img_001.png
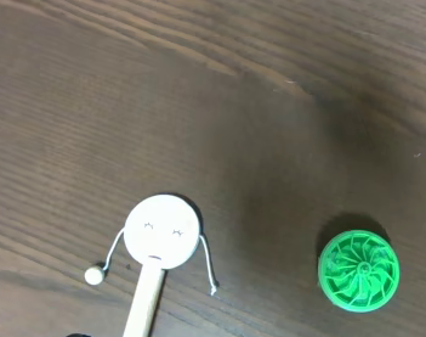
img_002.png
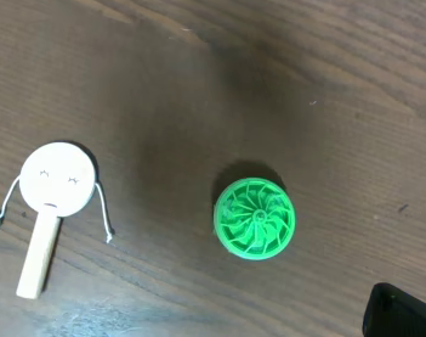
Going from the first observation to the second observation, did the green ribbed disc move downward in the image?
no

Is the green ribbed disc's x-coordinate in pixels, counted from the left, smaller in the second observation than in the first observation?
yes

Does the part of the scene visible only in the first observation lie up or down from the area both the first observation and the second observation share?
up

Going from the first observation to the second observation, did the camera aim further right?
yes

